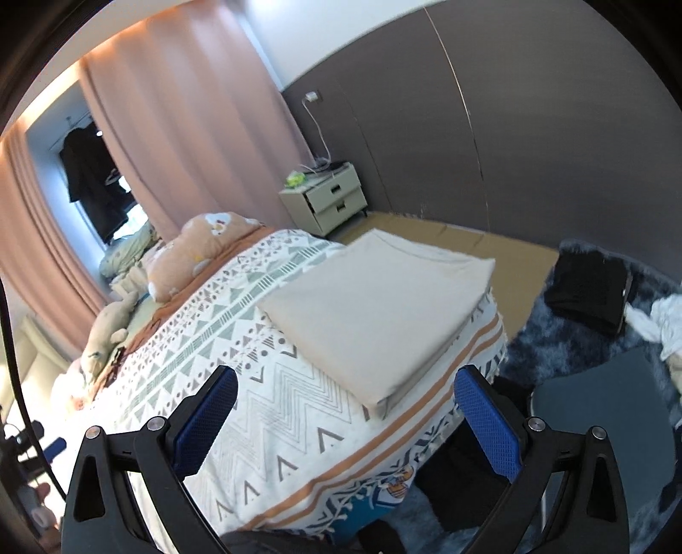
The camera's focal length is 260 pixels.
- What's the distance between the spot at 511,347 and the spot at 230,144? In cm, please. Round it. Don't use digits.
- One hundred ninety-four centimetres
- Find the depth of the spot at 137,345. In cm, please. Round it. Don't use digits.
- Ninety-one centimetres
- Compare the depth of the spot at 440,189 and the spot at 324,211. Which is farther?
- The spot at 324,211
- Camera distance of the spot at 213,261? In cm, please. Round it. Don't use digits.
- One hundred thirteen centimetres
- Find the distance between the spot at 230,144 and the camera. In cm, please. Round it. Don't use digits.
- One hundred forty-seven centimetres
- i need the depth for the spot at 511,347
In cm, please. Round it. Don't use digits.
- Seventy-two centimetres
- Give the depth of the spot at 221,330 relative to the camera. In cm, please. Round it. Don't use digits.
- Sixty-eight centimetres
